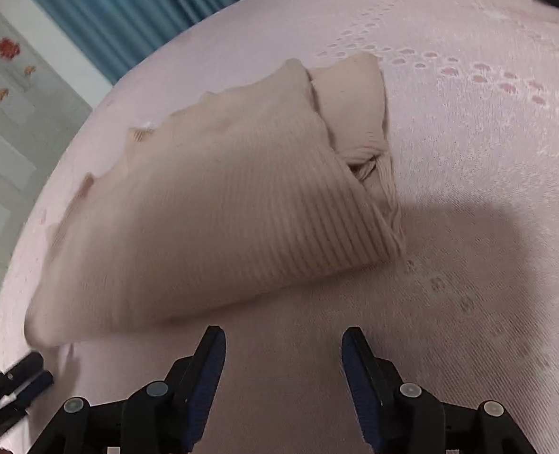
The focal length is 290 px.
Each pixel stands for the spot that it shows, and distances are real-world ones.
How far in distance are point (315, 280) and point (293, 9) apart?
59.7 centimetres

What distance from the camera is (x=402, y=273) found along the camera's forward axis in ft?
0.39

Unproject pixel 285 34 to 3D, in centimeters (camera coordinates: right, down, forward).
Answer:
(0.9, -29.9, 38.0)

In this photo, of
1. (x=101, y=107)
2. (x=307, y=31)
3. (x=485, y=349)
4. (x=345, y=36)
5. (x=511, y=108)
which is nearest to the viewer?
(x=485, y=349)

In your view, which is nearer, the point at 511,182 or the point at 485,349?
the point at 485,349

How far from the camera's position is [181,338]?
146 millimetres

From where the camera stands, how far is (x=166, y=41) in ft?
5.35

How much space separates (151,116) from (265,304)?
0.42m

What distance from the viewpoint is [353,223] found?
13.0cm

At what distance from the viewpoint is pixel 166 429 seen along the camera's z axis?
0.175 ft

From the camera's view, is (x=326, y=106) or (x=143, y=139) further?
(x=143, y=139)

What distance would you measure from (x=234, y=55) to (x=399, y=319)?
18.21 inches

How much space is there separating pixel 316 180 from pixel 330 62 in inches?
7.58

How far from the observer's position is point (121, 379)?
0.15 m

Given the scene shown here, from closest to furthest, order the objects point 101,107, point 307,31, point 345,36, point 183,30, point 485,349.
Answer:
point 485,349
point 345,36
point 307,31
point 101,107
point 183,30

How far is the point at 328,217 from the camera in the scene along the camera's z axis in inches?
5.24

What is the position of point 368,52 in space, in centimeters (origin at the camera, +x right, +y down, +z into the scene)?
(8.6, -17.5, 24.3)

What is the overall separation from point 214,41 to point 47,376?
69.6 centimetres

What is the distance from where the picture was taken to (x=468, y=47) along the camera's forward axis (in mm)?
194

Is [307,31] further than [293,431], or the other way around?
[307,31]

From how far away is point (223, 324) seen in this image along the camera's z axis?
13.9cm

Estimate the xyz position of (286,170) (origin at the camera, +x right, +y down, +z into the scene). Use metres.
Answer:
(0.004, -0.029, 0.150)
